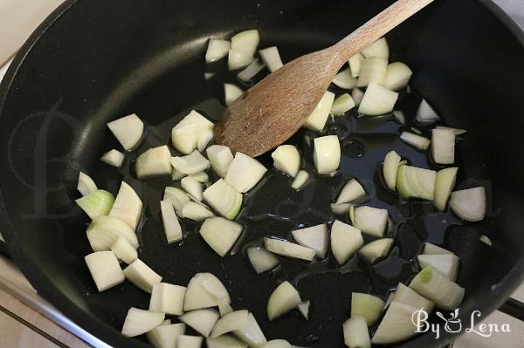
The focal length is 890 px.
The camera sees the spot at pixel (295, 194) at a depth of 46.3 centimeters.
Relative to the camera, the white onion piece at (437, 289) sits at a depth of 41.7 centimeters.
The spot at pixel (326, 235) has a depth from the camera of 44.4 centimeters.
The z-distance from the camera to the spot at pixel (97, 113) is 49.3 centimeters.
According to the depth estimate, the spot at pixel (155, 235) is 45.2 centimeters from the camera.
